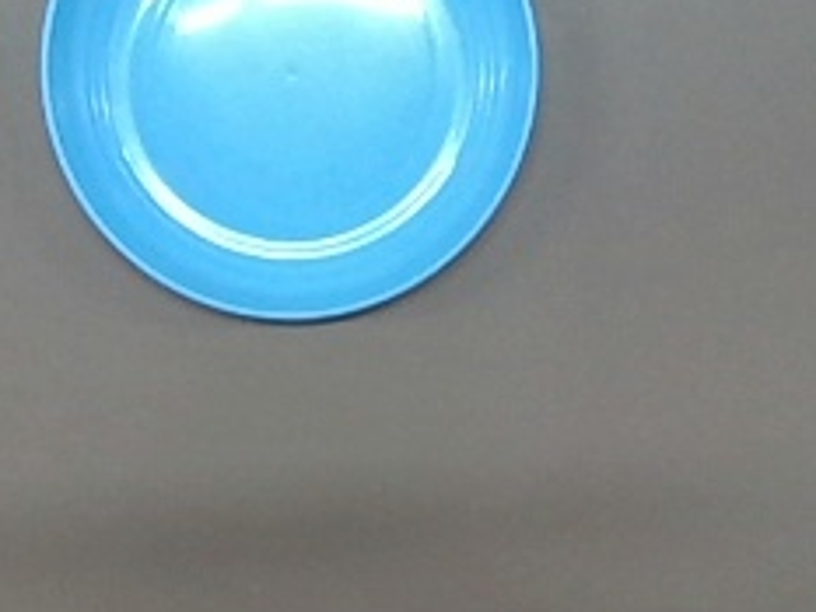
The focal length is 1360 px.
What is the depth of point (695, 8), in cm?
55.9
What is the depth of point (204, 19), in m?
0.552
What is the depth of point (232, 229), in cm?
56.3
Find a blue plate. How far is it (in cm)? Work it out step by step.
Location: (292, 26)
Edges: (43, 69), (537, 69)
Apparent span = 537 - 43 = 494 px
Actual span ≈ 19.8 cm
Depth = focal length × actual span / apparent span = 1360 × 19.8 / 494 = 54.5 cm
